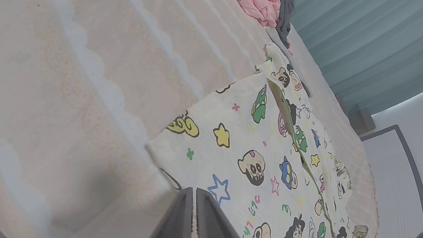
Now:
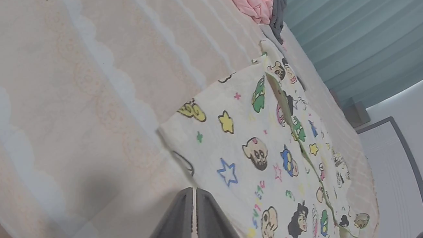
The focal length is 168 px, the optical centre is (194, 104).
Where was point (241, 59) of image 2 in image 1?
[243, 66]
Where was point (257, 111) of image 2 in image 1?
[257, 122]
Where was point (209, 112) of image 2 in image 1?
[203, 125]
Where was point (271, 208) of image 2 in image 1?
[265, 224]
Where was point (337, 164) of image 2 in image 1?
[339, 173]
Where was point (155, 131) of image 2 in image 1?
[144, 146]
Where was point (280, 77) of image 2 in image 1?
[284, 84]
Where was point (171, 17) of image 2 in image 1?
[170, 21]
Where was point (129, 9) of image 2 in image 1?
[125, 13]
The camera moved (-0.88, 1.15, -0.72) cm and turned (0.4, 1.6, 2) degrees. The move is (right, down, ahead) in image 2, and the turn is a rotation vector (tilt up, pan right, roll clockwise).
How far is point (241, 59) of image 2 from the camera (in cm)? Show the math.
Match in image 1: (243, 66)
Lens distortion: small
Corrected for the turn = (243, 66) rotated by (-0.4, -1.6, -2) degrees = (237, 66)
Disparity in y = 66 - 59 = 7 px, too small to triangulate
Depth ~ 25.8 cm
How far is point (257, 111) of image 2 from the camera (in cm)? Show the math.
Match in image 1: (257, 122)
Lens distortion: small
Corrected for the turn = (257, 122) rotated by (-0.4, -1.6, -2) degrees = (252, 121)
Disparity in y = 121 - 111 = 10 px
Pixels from centre = 121 - 104 = 17 px
Depth = (focal length * move down - pixels from centre * move ahead) / disparity = (168 * 1.15 - 17 * (-0.72)) / 10 = (193.2 - (-12.24)) / 10 = 205.44 / 10 = 20.5 cm
